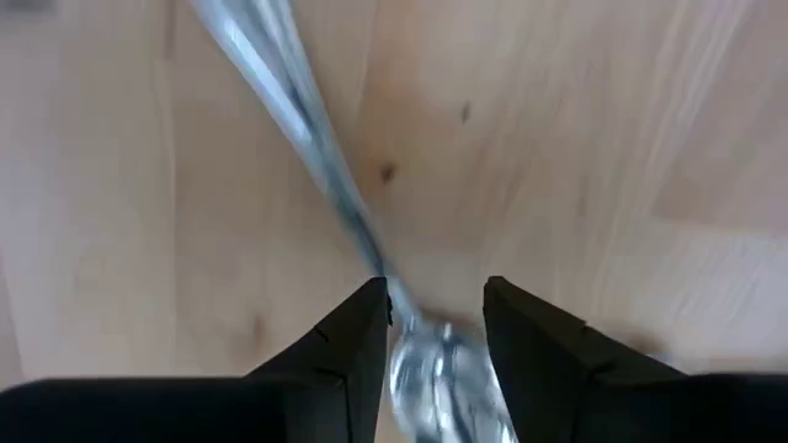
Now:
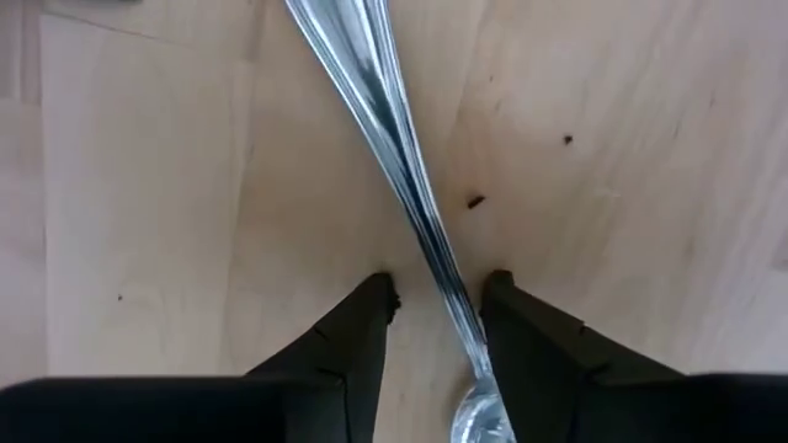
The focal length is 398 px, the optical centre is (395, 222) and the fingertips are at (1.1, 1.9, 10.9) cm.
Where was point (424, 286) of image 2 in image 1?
[351, 256]
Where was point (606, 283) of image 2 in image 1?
[511, 240]
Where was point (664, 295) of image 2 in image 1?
[561, 249]
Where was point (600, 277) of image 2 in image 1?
[505, 235]
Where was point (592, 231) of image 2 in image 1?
[495, 196]
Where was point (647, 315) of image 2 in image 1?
[550, 266]
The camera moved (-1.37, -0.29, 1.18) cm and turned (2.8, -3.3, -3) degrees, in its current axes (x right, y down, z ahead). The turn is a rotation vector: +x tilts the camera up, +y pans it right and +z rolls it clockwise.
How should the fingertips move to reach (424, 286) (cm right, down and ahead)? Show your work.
Same point in image 1: (351, 256)
Lens distortion: small
Corrected for the turn = (351, 256) rotated by (-2.8, 3.3, 3) degrees = (372, 274)
Disparity in x = 372 − 424 = -52 px
Pixels from centre = 372 − 395 = -23 px
Depth = (focal length × move right − pixels from centre × move ahead) ÷ disparity = (398 × (-1.37) − (-23) × 1.18) ÷ (-52) = (-545.26 − (-27.14)) ÷ (-52) = -518.12 ÷ (-52) = 10.0 cm
Right of the camera = (x − centre x) × depth ÷ focal length = (424 − 395) × 10.0 ÷ 398 = 0.7 cm
Down from the camera = (y − centre y) × depth ÷ focal length = (286 − 222) × 10.0 ÷ 398 = 1.6 cm
From the fingertips = (right, down, depth) − fingertips = (0.7, 1.6, 10.0) − (1.1, 1.9, 10.9) = (-0.4, -0.3, -0.9) cm
Between the fingers? yes
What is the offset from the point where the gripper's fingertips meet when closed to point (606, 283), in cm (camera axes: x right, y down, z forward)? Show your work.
Same point in image 1: (511, 240)
Lens distortion: small
Corrected for the turn = (511, 240) rotated by (-2.8, 3.3, 3) degrees = (535, 267)
Disparity in x = 535 − 606 = -71 px
Pixels from centre = 535 − 395 = 140 px
Depth = (focal length × move right − pixels from centre × move ahead) ÷ disparity = (398 × (-1.37) − 140 × 1.18) ÷ (-71) = (-545.26 − 165.2) ÷ (-71) = -710.46 ÷ (-71) = 10.0 cm
Right of the camera = (x − centre x) × depth ÷ focal length = (606 − 395) × 10.0 ÷ 398 = 5.3 cm
Down from the camera = (y − centre y) × depth ÷ focal length = (283 − 222) × 10.0 ÷ 398 = 1.5 cm
From the fingertips = (right, down, depth) − fingertips = (5.3, 1.5, 10.0) − (1.1, 1.9, 10.9) = (4.2, -0.4, -0.9) cm
Between the fingers? maybe
